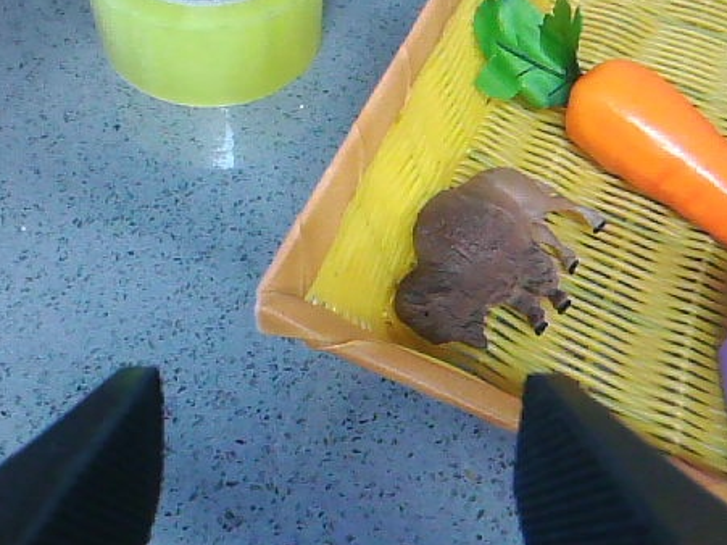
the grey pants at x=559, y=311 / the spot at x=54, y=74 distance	Grey pants not found.
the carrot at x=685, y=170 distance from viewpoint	0.316 metres.
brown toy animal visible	Yes.
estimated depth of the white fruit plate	Not in frame.
